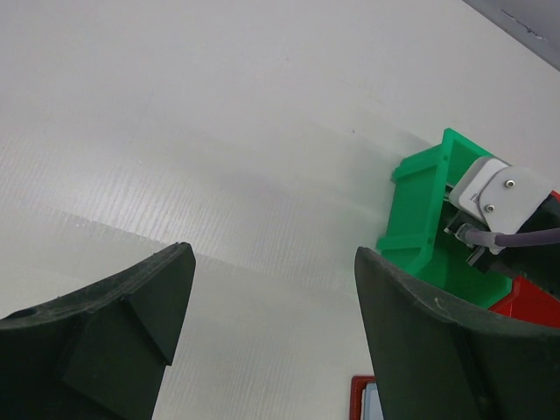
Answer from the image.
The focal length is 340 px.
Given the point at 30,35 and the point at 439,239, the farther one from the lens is the point at 439,239.
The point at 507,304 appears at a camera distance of 356 millimeters.
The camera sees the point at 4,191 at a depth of 267 millimeters.
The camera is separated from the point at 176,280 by 125 millimeters.
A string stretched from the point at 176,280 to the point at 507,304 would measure 366 millimeters.
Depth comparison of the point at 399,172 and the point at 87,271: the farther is the point at 399,172.
